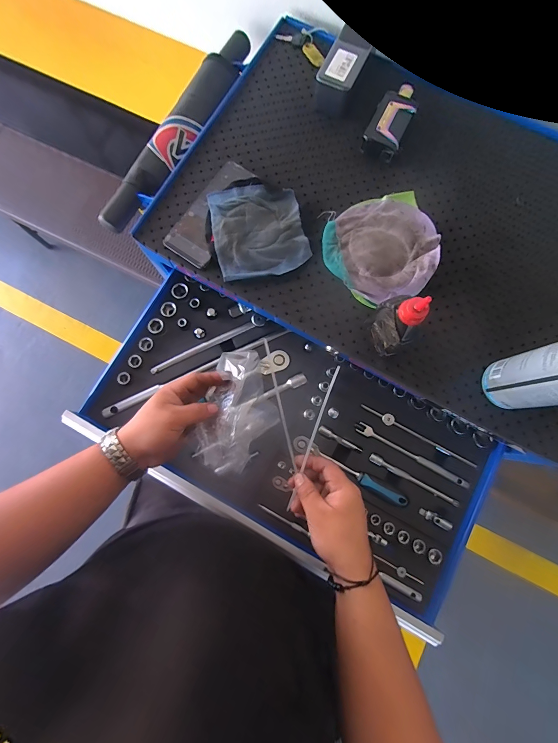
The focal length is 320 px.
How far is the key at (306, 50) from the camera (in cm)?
51.2
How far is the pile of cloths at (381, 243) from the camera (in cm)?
44.0
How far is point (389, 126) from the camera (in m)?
0.458
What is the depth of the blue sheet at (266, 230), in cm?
45.2
